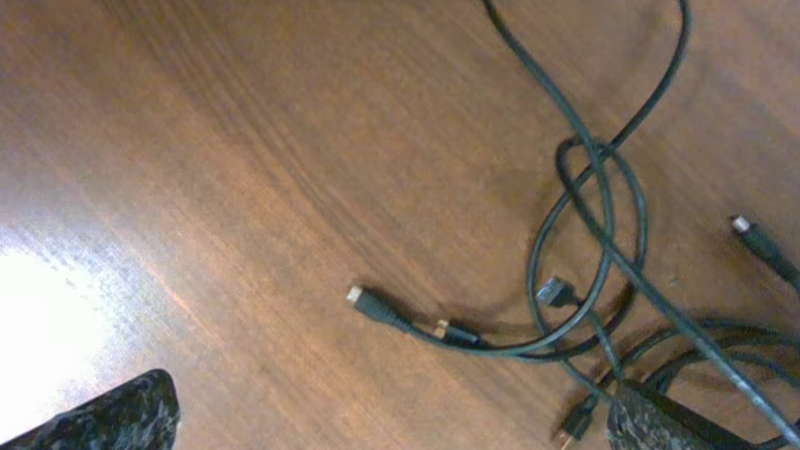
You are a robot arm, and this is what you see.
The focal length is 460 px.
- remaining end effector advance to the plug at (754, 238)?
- 0.193 m
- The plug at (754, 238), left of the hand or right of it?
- right
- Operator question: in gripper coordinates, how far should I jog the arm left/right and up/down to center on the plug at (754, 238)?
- right: 0.229 m / down: 0.056 m
